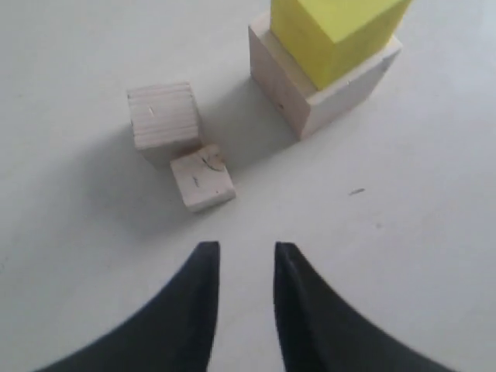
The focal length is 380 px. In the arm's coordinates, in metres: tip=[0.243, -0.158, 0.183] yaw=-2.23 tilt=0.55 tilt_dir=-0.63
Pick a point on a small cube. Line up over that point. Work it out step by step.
Small cube: pixel (200, 172)
Going straight down, the gripper lands at: (252, 251)
Offset right in the picture ≈ -0.040 m
Offset up in the picture ≈ 0.061 m
Picture right, in the arm's axes = (cos(yaw), sin(yaw)) = (cos(-2.23), sin(-2.23)) = (-0.612, -0.790)
Picture up, in the arm's axes = (-sin(yaw), cos(yaw)) = (0.790, -0.612)
Move = offset right · picture right + offset up · picture up = -0.040 · (-0.612, -0.790) + 0.061 · (0.790, -0.612) = (0.073, -0.006) m
Target = tip + move = (0.243, -0.158) + (0.073, -0.006) = (0.316, -0.164) m
Distance to move = √(0.073² + (-0.006)²) = 0.073 m
Lined up before the move (within 0.02 m)? 0.073 ≥ 0.02, so no
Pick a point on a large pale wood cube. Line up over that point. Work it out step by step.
Large pale wood cube: pixel (307, 108)
Going straight down, the gripper lands at: (252, 251)
Offset right in the picture ≈ 0.039 m
Offset up in the picture ≈ 0.103 m
Picture right, in the arm's axes = (cos(yaw), sin(yaw)) = (cos(-2.23), sin(-2.23)) = (-0.612, -0.790)
Picture up, in the arm's axes = (-sin(yaw), cos(yaw)) = (0.790, -0.612)
Move = offset right · picture right + offset up · picture up = 0.039 · (-0.612, -0.790) + 0.103 · (0.790, -0.612) = (0.058, -0.094) m
Target = tip + move = (0.243, -0.158) + (0.058, -0.094) = (0.301, -0.252) m
Distance to move = √(0.058² + (-0.094)²) = 0.110 m
Lined up before the move (within 0.02 m)? 0.110 ≥ 0.02, so no
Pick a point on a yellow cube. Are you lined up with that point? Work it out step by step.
Yellow cube: pixel (329, 35)
Going straight down, the gripper lands at: (252, 251)
Offset right in the picture ≈ 0.042 m
Offset up in the picture ≈ 0.120 m
Picture right, in the arm's axes = (cos(yaw), sin(yaw)) = (cos(-2.23), sin(-2.23)) = (-0.612, -0.790)
Picture up, in the arm's axes = (-sin(yaw), cos(yaw)) = (0.790, -0.612)
Move = offset right · picture right + offset up · picture up = 0.042 · (-0.612, -0.790) + 0.120 · (0.790, -0.612) = (0.069, -0.107) m
Target = tip + move = (0.243, -0.158) + (0.069, -0.107) = (0.312, -0.265) m
Distance to move = √(0.069² + (-0.107)²) = 0.127 m
Lined up (within 0.02 m)? 0.127 ≥ 0.02, so no
